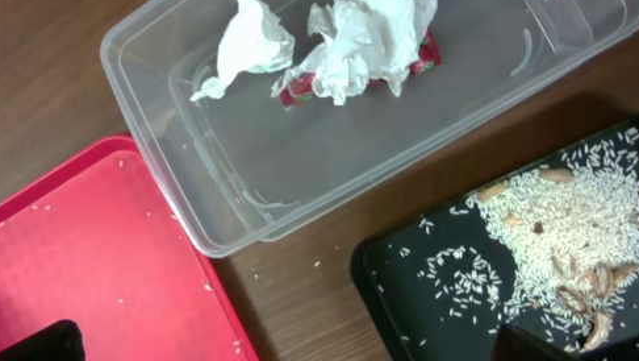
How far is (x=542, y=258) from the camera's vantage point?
1.169 feet

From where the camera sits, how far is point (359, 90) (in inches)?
13.26

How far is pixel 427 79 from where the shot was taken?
1.220 ft

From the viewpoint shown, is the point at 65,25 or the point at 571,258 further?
the point at 65,25

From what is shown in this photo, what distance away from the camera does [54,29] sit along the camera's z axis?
0.420 m

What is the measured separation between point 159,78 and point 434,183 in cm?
25.8

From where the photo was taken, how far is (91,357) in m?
0.407

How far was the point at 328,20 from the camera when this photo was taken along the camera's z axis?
0.355 metres

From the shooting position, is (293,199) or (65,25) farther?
(65,25)

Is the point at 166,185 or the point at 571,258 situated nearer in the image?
the point at 166,185

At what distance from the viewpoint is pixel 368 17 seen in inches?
13.14

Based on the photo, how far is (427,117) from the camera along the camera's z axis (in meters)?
0.372

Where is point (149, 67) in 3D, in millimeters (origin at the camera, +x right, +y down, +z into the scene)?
(-145, -96, 353)

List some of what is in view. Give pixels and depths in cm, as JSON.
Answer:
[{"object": "red wrapper", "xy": [297, 88], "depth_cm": 35.6}]

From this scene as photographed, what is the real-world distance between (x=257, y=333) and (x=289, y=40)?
0.259 meters

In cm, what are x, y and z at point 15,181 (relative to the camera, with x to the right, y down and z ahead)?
(-32.1, 0.1, 42.4)

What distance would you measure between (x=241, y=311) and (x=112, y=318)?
13.4 centimetres

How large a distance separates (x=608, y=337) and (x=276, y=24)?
358 mm
